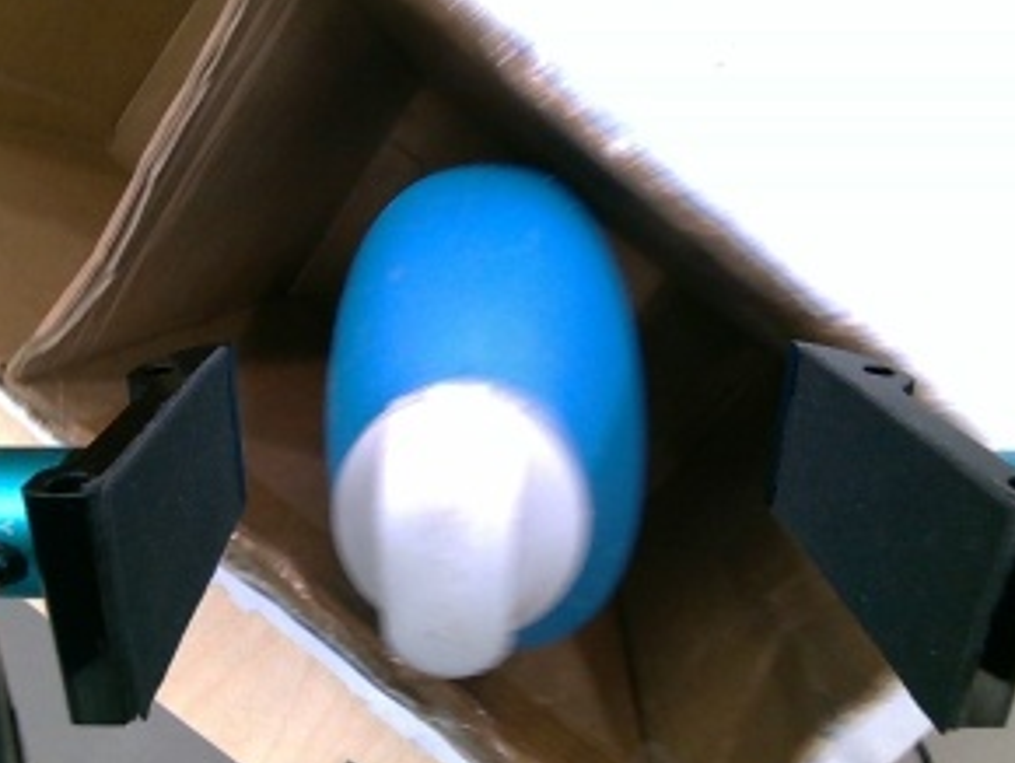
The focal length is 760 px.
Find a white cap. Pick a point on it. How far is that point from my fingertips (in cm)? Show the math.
Where the fingertips would meet: at (506, 425), depth: about 11.4 cm
White cap: at (481, 418), depth: about 9.7 cm
Ahead = object depth - fingertip depth = 9.7 - 11.4 = -1.7 cm
Right of the fingertips: about -0.5 cm
Down from the fingertips: about -0.2 cm
Straight-line distance = sqrt(ahead^2 + right^2 + down^2) = sqrt((-1.7)^2 + (-0.5)^2 + (-0.2)^2) = 1.8 cm
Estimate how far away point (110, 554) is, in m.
0.07
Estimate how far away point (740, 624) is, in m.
0.18
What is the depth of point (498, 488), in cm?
9.4
